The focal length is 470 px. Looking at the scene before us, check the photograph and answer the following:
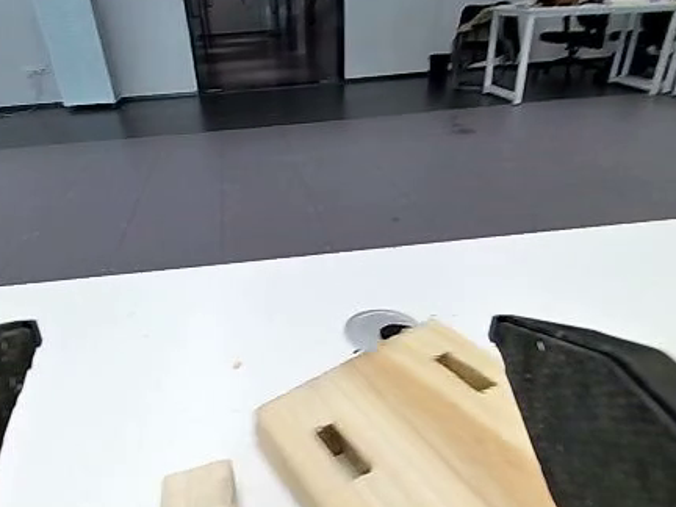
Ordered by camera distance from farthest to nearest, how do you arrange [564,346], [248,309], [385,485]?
[248,309] > [385,485] > [564,346]

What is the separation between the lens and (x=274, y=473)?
9.80 inches

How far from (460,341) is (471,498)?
0.118 meters

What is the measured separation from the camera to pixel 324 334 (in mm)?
375

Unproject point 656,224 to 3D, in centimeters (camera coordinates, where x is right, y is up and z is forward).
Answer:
(34.1, 2.8, 55.2)

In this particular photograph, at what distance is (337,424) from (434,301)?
197 mm

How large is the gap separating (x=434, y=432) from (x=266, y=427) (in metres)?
0.092

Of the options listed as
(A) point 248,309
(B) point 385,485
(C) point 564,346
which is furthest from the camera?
(A) point 248,309

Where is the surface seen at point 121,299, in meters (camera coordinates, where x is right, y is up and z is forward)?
(-0.199, -0.042, 0.419)

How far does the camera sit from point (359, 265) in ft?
1.557

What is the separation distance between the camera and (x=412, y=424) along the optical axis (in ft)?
0.816

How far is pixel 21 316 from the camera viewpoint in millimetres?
389

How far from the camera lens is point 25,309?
401 millimetres

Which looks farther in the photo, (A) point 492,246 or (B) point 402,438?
(A) point 492,246

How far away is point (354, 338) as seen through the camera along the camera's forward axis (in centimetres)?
36.9

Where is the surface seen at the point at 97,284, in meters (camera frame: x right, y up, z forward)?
(-0.233, -0.029, 0.442)

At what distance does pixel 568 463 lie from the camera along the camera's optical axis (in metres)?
0.076

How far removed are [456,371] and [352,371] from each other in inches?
2.54

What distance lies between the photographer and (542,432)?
0.084m

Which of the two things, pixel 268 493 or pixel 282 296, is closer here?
pixel 268 493

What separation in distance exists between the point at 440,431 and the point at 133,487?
0.171 metres
